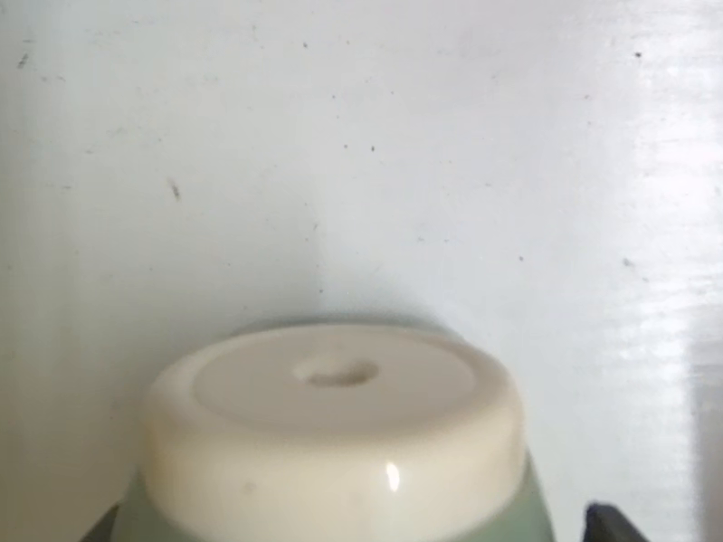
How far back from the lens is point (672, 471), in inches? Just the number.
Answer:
5.5
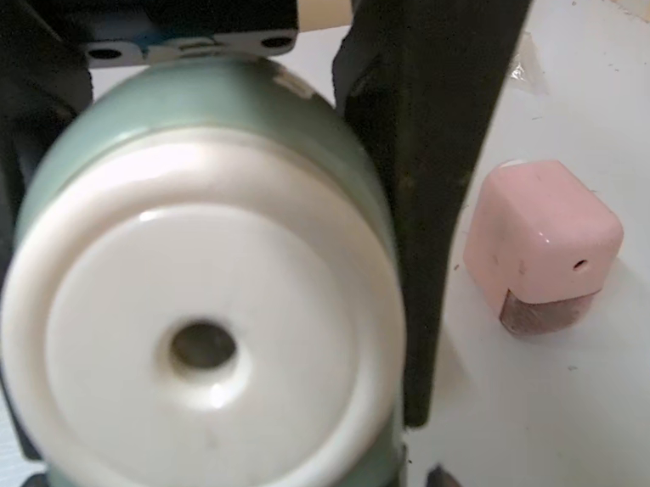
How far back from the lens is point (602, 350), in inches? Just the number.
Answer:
14.8
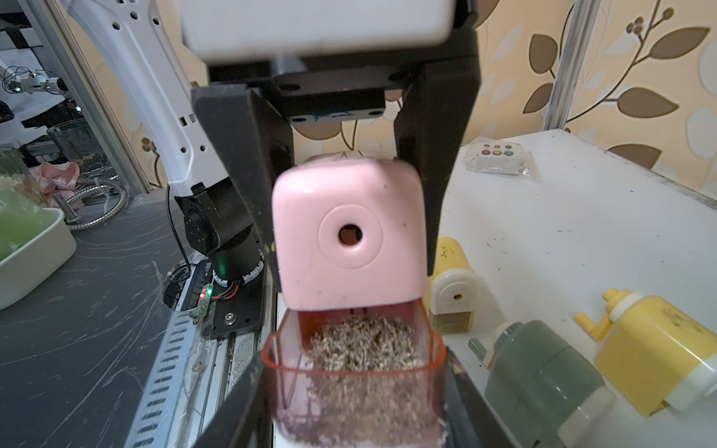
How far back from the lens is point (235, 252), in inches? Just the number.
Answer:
15.0
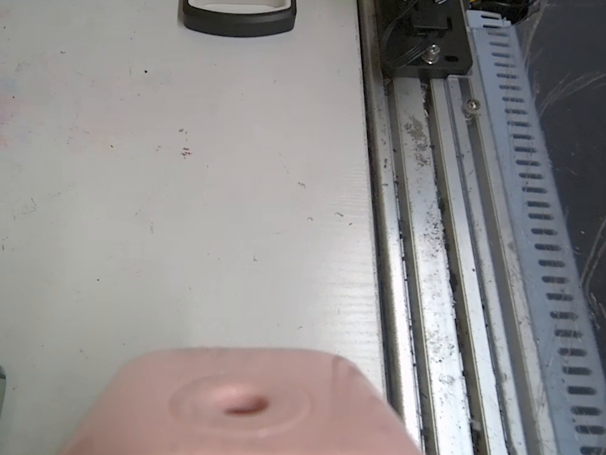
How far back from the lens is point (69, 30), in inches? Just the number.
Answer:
12.8
